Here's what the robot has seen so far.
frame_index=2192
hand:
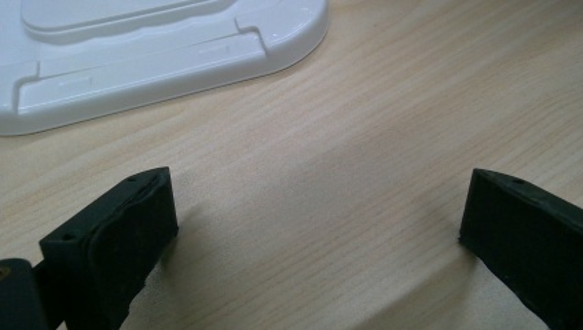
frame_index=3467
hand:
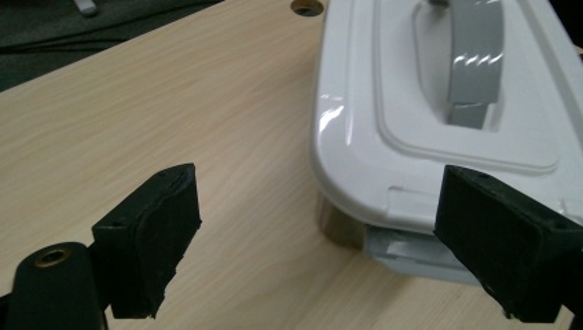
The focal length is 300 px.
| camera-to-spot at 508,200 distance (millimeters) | 71 |
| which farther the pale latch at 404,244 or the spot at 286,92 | spot at 286,92 |
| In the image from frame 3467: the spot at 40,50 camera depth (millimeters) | 1256 |
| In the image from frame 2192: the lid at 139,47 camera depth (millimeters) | 125 |
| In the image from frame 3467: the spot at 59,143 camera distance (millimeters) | 297 |
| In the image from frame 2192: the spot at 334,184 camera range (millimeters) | 107 |
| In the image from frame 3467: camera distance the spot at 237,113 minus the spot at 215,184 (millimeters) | 45 |
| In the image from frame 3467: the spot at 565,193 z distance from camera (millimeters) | 172 |
